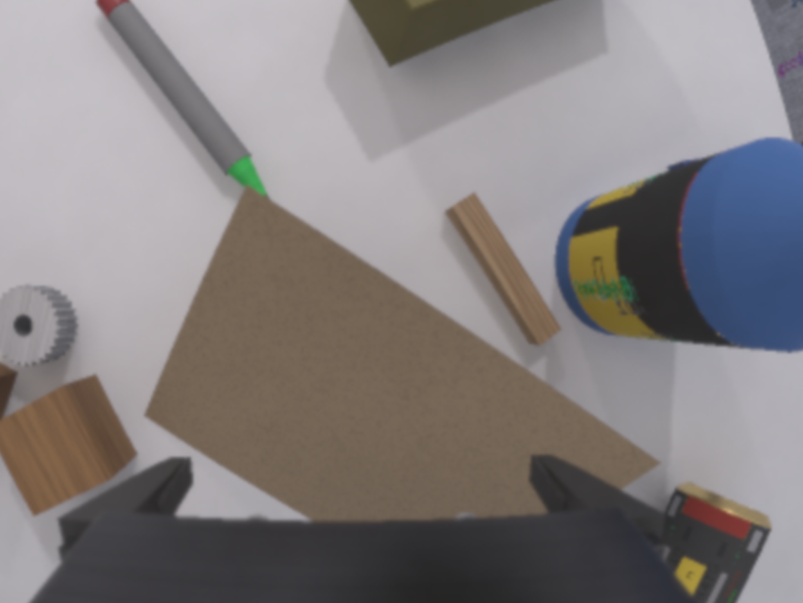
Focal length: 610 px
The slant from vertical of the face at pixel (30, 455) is 90°.
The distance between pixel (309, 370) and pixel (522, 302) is 98 millimetres.
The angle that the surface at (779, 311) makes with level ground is 59°.
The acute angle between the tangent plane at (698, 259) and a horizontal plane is 90°.
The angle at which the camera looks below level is 80°.
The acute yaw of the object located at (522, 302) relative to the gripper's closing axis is 56°.
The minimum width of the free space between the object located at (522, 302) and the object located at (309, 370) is 20 millimetres.
